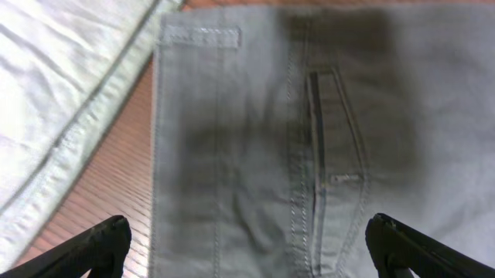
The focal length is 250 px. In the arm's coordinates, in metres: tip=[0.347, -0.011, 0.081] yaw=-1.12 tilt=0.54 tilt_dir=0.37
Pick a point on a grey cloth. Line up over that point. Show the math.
Grey cloth: pixel (317, 69)
Where the gripper would land: (243, 200)
Gap right in the picture ≈ 0.054 m
Gap up in the picture ≈ 0.093 m
Picture right, in the arm's axes = (cos(yaw), sin(yaw)) = (cos(-1.12), sin(-1.12)) = (0.436, -0.900)
Picture up, in the arm's axes = (-sin(yaw), cos(yaw)) = (0.900, 0.436)
Move = gap right × picture right + gap up × picture up = 0.054 × (0.436, -0.900) + 0.093 × (0.900, 0.436) = (0.107, -0.008) m
Goal = tip + move = (0.347, -0.011) + (0.107, -0.008) = (0.454, -0.019) m
Length of the move = √(0.107² + (-0.008)²) = 0.107 m
Lined up before moving (within 0.02 m)? 0.107 ≥ 0.02, so no
